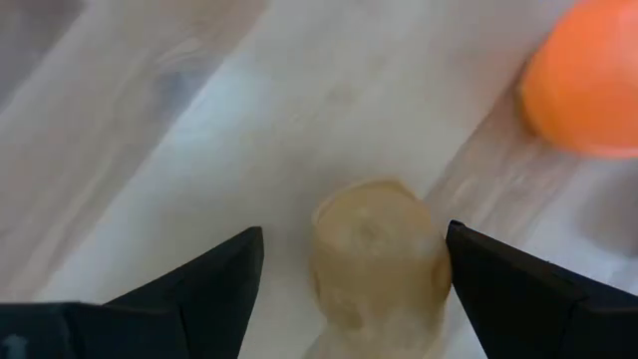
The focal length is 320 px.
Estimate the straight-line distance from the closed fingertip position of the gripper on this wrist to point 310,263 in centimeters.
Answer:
2.0

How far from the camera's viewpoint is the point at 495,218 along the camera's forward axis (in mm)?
128

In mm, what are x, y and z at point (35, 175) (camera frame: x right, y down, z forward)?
(-94, -3, 104)

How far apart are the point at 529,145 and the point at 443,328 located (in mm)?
81

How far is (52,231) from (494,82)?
0.549 feet

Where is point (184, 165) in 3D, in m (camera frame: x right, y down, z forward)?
(-0.047, -0.006, 0.111)

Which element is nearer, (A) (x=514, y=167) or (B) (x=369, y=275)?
(B) (x=369, y=275)

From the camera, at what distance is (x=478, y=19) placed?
0.12m

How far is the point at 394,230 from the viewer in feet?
0.31

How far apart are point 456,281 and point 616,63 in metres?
0.07

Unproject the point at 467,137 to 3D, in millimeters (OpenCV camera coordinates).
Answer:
(56, -18, 124)

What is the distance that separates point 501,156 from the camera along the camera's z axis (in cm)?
12.7

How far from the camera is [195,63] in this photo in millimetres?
109

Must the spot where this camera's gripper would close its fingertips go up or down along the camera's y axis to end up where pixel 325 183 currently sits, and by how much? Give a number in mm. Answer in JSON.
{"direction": "up", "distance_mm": 19}

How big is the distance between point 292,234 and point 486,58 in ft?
0.33

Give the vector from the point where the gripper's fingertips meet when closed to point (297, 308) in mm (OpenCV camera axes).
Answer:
(-19, 27, 10)

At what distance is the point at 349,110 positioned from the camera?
0.12m

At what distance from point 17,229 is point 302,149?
0.320ft

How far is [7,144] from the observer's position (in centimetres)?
10.3

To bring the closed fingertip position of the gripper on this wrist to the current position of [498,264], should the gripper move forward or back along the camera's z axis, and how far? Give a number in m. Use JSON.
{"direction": "back", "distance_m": 0.032}

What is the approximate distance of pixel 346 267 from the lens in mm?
93

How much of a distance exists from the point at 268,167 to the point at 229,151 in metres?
0.01

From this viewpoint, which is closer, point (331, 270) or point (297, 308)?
point (331, 270)

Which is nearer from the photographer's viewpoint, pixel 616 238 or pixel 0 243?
pixel 0 243

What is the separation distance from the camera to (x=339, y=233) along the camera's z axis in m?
0.09
